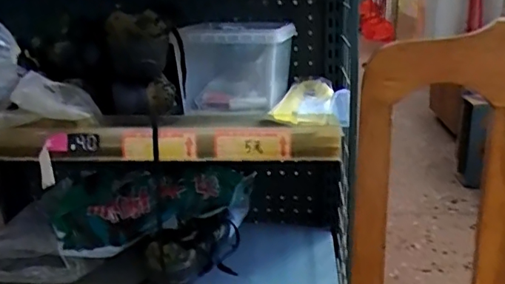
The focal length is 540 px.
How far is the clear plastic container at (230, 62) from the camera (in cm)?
82.2
